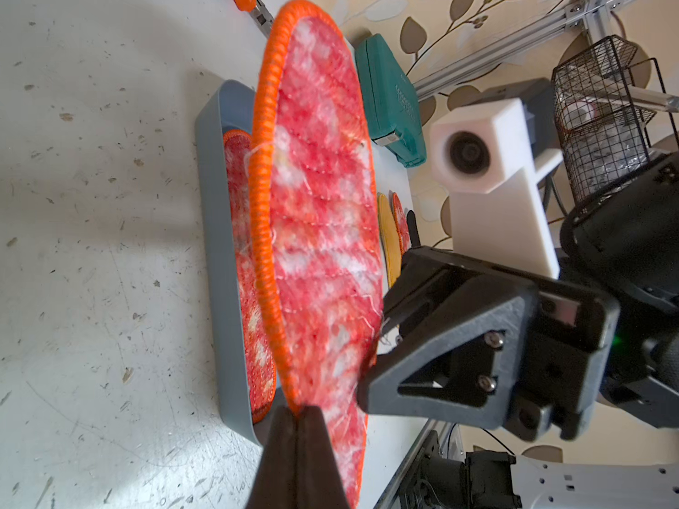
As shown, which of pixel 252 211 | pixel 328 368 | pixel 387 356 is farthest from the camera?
pixel 387 356

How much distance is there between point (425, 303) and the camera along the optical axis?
18.1 centimetres

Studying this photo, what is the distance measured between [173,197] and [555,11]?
2.893 feet

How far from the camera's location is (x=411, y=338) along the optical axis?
14.4cm

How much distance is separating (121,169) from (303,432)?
0.198 m

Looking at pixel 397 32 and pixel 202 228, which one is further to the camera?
pixel 397 32

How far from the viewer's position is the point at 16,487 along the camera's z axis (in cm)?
12.4

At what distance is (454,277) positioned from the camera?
0.557 feet

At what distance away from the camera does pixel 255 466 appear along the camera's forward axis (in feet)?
0.806

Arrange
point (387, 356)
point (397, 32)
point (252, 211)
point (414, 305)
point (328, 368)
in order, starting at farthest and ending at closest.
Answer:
point (397, 32) → point (414, 305) → point (387, 356) → point (328, 368) → point (252, 211)

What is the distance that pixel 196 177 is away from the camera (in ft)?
0.781

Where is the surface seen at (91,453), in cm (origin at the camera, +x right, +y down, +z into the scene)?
(-13.4, 10.1, 15.1)

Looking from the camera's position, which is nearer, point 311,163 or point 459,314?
point 311,163

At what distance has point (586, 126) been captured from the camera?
592 millimetres

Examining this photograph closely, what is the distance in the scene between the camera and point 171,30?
0.238 meters

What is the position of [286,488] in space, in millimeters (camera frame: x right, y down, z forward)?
(-11, 45, 63)

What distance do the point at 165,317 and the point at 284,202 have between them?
0.153 m

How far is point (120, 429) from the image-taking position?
16.5cm

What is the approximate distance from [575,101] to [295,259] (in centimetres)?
70.5

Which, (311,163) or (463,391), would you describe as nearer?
(311,163)

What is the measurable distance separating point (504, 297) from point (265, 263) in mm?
111

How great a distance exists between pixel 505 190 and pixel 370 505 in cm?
39.5

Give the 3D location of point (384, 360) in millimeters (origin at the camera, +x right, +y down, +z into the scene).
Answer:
(19, 43, 138)
